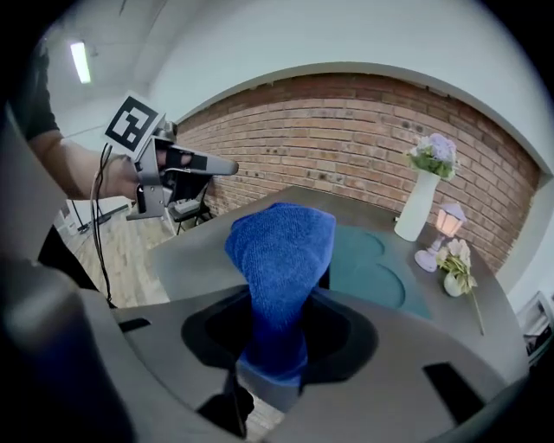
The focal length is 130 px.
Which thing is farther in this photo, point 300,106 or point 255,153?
point 255,153

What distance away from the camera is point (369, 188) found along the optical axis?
0.60 m

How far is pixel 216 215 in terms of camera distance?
5.216 ft

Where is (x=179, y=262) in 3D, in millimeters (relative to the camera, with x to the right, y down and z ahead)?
(-219, 90, 243)

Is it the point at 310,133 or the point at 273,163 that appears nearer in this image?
the point at 310,133

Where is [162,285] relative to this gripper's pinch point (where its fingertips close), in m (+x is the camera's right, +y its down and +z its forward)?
(-0.220, 0.070, 0.085)

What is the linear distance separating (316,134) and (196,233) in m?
0.75

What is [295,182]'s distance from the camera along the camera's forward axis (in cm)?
82.6

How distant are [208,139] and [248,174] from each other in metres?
0.69

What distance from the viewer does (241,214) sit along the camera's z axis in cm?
44.9

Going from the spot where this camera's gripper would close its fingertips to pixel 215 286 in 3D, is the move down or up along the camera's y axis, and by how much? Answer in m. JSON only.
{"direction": "down", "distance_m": 0.061}

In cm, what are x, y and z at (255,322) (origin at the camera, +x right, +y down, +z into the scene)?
(-1.6, 7.0, 7.7)

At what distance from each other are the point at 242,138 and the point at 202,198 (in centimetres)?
73.3

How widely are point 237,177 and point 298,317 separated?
1.19m

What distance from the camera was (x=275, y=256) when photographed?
86 millimetres

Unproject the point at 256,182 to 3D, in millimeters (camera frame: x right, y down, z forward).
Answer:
(-174, -318, 1005)

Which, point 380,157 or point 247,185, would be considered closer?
point 380,157

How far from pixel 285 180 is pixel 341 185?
366 mm

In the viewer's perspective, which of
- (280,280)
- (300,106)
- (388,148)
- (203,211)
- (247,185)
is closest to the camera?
(280,280)

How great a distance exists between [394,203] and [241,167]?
3.593ft

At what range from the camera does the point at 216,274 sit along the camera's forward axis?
0.746 ft

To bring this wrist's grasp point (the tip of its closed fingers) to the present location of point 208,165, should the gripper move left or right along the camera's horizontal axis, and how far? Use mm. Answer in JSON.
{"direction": "left", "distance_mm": 91}

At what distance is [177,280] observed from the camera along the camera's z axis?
20.5 centimetres

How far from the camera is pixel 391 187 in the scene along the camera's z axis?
0.53 metres

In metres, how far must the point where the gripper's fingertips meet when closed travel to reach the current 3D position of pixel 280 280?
0.03

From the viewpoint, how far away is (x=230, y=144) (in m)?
1.00

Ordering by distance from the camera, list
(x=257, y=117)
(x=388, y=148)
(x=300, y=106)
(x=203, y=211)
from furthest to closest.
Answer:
(x=203, y=211)
(x=257, y=117)
(x=300, y=106)
(x=388, y=148)
